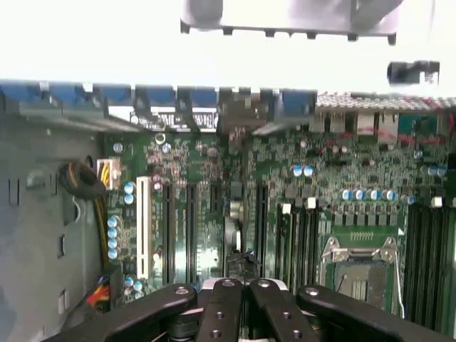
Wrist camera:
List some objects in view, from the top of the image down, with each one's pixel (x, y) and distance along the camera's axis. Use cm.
1. blue capacitor: [297, 169], 24.4 cm
2. blue capacitor: [308, 170], 24.4 cm
3. black cable bundle: [79, 180], 18.4 cm
4. white expansion slot: [143, 184], 23.5 cm
5. black memory slot: [192, 189], 24.7 cm
6. black memory slot: [261, 194], 24.6 cm
7. black memory slot: [168, 194], 24.4 cm
8. blue capacitor: [128, 198], 23.9 cm
9. green motherboard: [332, 206], 25.5 cm
10. black memory slot: [413, 229], 25.9 cm
11. blue capacitor: [112, 233], 24.0 cm
12. black memory slot: [442, 243], 26.0 cm
13. blue capacitor: [112, 243], 24.0 cm
14. blue capacitor: [112, 254], 24.1 cm
15. black memory slot: [422, 265], 26.2 cm
16. black memory slot: [301, 273], 25.7 cm
17. black plastic part: [174, 299], 9.5 cm
18. black plastic part: [360, 318], 8.5 cm
19. black plastic part: [221, 319], 8.2 cm
20. black plastic part: [286, 322], 8.1 cm

